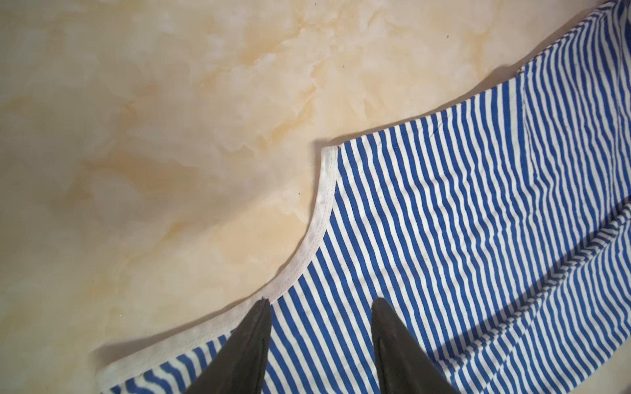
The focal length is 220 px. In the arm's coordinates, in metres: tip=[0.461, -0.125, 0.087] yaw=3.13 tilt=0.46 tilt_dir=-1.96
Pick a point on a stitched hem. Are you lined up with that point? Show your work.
Stitched hem: pixel (126, 368)
Spot straight below the gripper: (300, 257)
Error right in the image ≈ -0.118 m
Error up in the image ≈ -0.064 m
Image right, in the arm's axes = (cos(yaw), sin(yaw)) = (cos(3.13), sin(3.13)) = (-1.000, 0.012)
Image up, in the arm's axes = (-sin(yaw), cos(yaw)) = (-0.012, -1.000)
Move = error right * image right + error up * image up = -0.118 * (-1.000, 0.012) + (-0.064) * (-0.012, -1.000) = (0.119, 0.063) m
Goal = tip + move = (0.461, -0.125) + (0.119, 0.063) = (0.580, -0.062) m
Distance to move = sqrt(0.119^2 + 0.063^2) = 0.135 m
Lined up (within 0.02 m)? 0.135 >= 0.02, so no
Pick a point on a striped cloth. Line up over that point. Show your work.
Striped cloth: pixel (474, 222)
Spot straight below the gripper: (300, 257)
Error right in the image ≈ 0.155 m
Error up in the image ≈ 0.020 m
Image right, in the arm's axes = (cos(yaw), sin(yaw)) = (cos(3.13), sin(3.13)) = (-1.000, 0.012)
Image up, in the arm's axes = (-sin(yaw), cos(yaw)) = (-0.012, -1.000)
Move = error right * image right + error up * image up = 0.155 * (-1.000, 0.012) + 0.020 * (-0.012, -1.000) = (-0.155, -0.018) m
Goal = tip + move = (0.461, -0.125) + (-0.155, -0.018) = (0.306, -0.143) m
Distance to move = sqrt((-0.155)^2 + (-0.018)^2) = 0.156 m
Lined up to begin with (within 0.02 m)? 0.156 >= 0.02, so no
